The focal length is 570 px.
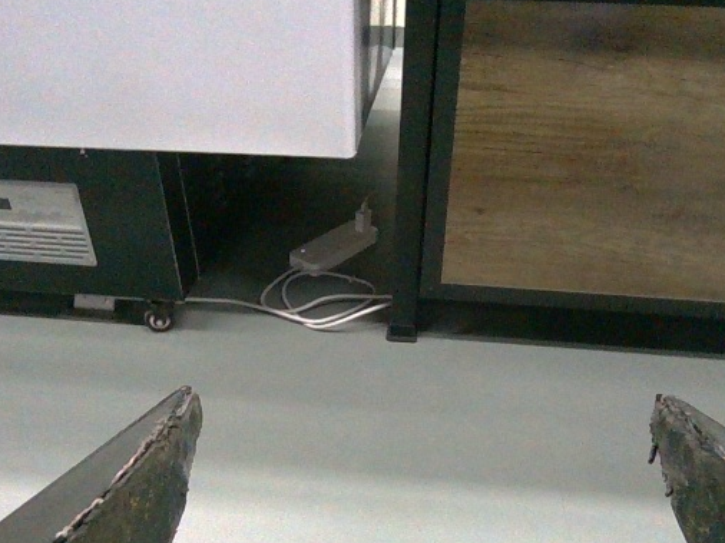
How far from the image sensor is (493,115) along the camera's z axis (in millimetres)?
809

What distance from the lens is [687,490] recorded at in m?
0.088

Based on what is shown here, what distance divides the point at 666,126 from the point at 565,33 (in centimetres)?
19.9

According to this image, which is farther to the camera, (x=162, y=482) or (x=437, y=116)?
(x=437, y=116)

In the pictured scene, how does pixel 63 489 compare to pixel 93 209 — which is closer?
pixel 63 489

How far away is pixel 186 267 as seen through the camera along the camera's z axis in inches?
39.21

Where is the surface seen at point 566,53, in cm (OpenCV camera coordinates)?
(27.2, -29.0, 75.9)

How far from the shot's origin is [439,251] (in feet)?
3.008

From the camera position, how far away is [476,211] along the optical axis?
879 mm

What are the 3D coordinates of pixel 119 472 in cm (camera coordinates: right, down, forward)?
(-3.2, 2.6, 7.4)

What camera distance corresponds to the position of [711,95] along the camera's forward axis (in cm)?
76.3

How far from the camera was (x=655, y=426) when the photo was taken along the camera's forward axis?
0.096 meters

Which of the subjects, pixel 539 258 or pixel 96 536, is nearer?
pixel 96 536

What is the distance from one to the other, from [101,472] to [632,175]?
888mm

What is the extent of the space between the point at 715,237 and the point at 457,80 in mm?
474

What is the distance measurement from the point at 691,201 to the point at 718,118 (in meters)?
0.125

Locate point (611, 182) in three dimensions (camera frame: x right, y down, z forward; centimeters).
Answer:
(36.8, -13.1, 83.9)

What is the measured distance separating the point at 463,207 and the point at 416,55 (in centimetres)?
23.8

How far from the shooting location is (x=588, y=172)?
83.4 cm

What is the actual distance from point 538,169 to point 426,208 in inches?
6.81

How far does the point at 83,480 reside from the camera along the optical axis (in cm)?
7.2
